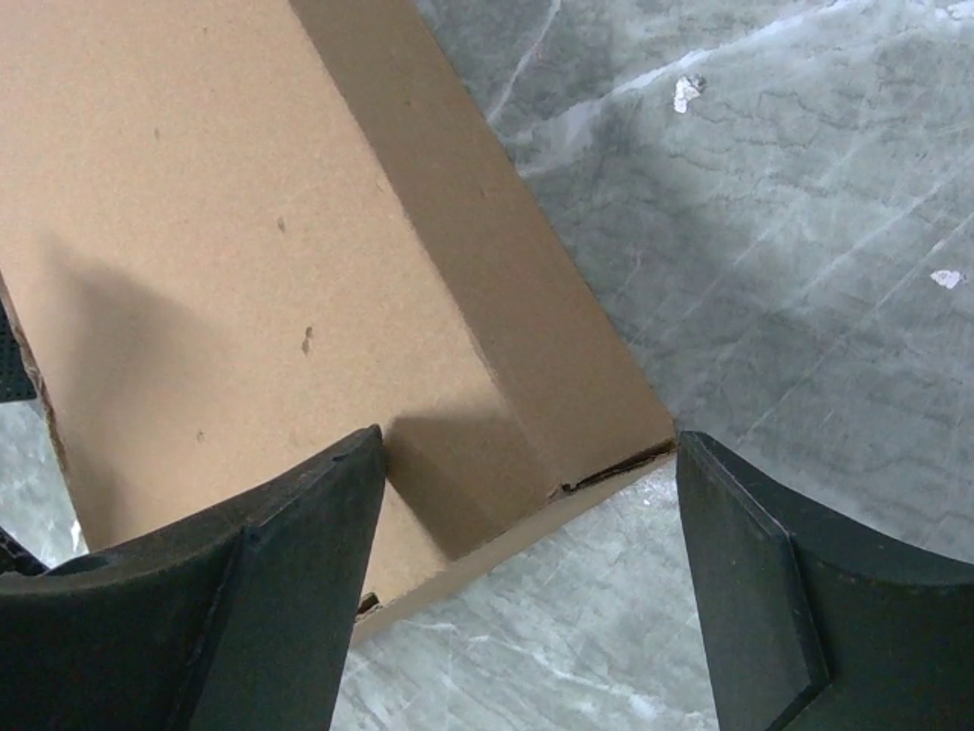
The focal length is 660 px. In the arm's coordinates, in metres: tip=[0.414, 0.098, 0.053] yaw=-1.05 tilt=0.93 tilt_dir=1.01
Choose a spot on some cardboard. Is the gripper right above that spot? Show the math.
Cardboard: pixel (283, 267)
Going straight down, the gripper lands at: (532, 445)
Offset right in the image ≈ -0.056 m
Offset up in the image ≈ 0.040 m
Image right, in the arm's axes = (cos(yaw), sin(yaw)) = (cos(-1.05), sin(-1.05)) = (0.498, -0.867)
Image up, in the arm's axes = (-sin(yaw), cos(yaw)) = (0.867, 0.498)
Move = offset right × image right + offset up × image up = -0.056 × (0.498, -0.867) + 0.040 × (0.867, 0.498) = (0.007, 0.068) m
Target = tip + move = (0.414, 0.098) + (0.007, 0.068) = (0.421, 0.166) m
Length of the move = √(0.007² + 0.068²) = 0.068 m
Lined up (within 0.02 m)? 0.068 ≥ 0.02, so no
